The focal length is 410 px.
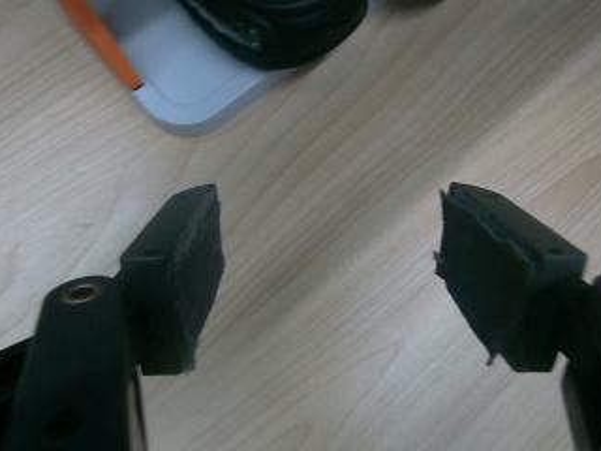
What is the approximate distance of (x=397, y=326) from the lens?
0.170 meters

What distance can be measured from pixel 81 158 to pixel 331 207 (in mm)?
112

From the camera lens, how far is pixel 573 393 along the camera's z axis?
0.069 meters

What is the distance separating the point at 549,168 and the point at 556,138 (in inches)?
0.66

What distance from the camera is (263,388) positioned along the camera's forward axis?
0.530ft

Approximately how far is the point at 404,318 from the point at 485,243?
9.2 centimetres

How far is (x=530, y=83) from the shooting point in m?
0.201

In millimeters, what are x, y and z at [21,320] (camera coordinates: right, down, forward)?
(-112, 38, 162)

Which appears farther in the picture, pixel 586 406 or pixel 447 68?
pixel 447 68

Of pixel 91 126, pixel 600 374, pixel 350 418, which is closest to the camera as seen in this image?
pixel 600 374

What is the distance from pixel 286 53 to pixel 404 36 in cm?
7.0

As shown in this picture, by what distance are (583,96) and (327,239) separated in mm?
150

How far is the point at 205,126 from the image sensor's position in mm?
179

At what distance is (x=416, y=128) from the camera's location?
0.192 m

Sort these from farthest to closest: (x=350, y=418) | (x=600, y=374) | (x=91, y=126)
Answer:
(x=91, y=126) > (x=350, y=418) > (x=600, y=374)

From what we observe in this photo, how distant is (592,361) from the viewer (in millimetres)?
66

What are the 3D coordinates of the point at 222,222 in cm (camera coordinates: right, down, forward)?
(-3.4, -0.1, 17.6)

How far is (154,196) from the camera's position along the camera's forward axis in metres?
0.177

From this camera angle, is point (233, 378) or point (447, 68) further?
point (447, 68)

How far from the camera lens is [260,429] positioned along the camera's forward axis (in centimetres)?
15.8

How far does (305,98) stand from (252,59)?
0.031m

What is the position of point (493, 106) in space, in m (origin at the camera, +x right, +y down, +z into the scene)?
(0.094, -0.058, 0.197)

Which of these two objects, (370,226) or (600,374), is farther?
(370,226)
